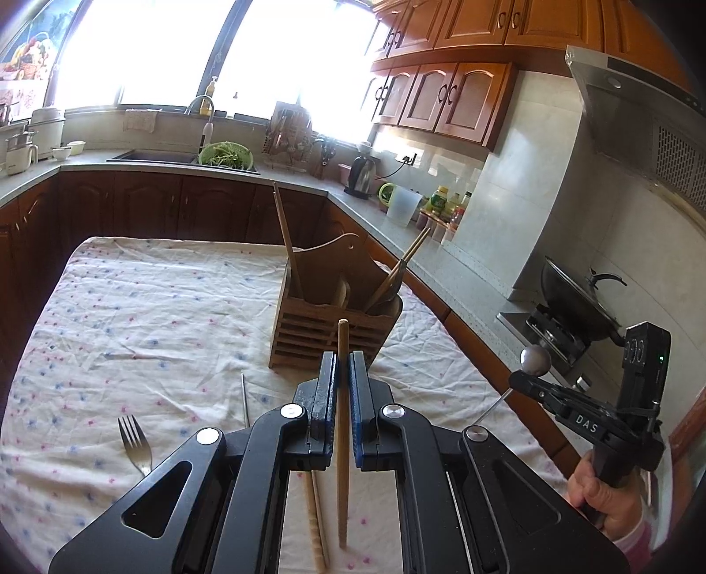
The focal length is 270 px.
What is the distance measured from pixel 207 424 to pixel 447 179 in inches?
58.94

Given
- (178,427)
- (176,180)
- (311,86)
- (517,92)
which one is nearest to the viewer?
(178,427)

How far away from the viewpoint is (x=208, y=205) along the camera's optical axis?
1.128 m

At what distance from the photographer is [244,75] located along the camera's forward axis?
52.65 inches

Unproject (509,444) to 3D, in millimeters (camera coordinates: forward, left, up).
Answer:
(334, -284, -257)

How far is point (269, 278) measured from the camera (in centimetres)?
54.5

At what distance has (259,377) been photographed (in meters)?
0.332

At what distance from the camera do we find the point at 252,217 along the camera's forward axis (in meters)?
1.253

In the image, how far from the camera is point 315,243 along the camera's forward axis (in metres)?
1.408

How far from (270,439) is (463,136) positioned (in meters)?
1.192

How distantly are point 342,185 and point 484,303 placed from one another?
4.051ft

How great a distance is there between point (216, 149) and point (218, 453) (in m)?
1.590

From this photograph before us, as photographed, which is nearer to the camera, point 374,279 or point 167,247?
point 374,279

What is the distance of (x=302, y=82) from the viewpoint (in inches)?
59.82

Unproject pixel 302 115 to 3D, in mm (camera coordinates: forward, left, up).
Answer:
(1392, 220, 1046)

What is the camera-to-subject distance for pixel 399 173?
5.511 feet

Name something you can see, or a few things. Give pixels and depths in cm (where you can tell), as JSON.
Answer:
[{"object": "green colander", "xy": [226, 156], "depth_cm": 125.4}, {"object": "wooden slatted utensil holder", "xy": [329, 325], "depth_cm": 33.0}, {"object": "metal chopstick", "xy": [245, 400], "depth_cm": 29.2}, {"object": "wok", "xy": [574, 305]}, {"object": "kettle", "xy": [363, 175], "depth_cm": 140.0}, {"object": "fork", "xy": [135, 444], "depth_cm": 18.3}]

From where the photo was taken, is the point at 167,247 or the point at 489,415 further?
the point at 167,247
